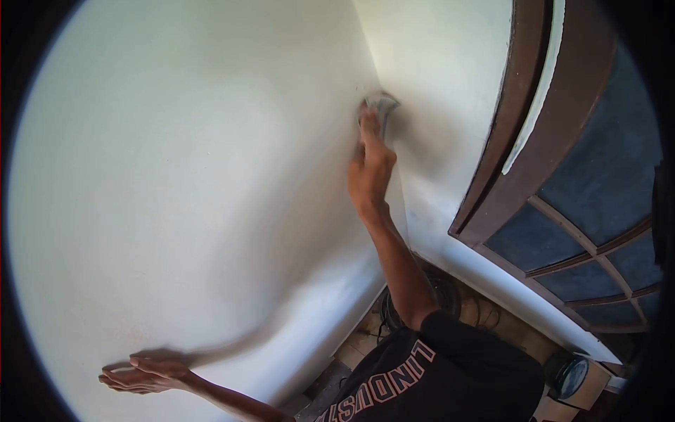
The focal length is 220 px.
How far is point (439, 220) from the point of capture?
68.0 cm

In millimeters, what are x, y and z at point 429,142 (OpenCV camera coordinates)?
(167, -135, 360)

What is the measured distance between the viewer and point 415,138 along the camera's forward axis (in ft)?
1.232

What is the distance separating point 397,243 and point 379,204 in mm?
70

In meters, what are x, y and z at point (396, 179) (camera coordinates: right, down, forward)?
(0.166, -0.102, 0.598)

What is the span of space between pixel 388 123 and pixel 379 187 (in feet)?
0.517

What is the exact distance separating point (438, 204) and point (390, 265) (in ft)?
1.083

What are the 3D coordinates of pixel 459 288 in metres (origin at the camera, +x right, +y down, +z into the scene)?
(0.830, 0.503, 1.256)

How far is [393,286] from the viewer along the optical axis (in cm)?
35.5

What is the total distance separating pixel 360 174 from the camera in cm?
30.3

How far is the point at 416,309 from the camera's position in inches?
13.52

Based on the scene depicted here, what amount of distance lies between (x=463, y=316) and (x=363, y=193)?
4.538 feet

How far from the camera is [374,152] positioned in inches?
11.37

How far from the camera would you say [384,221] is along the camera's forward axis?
1.078 ft

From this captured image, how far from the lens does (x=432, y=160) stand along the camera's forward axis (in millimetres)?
411

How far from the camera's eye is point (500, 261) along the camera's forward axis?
0.563 m
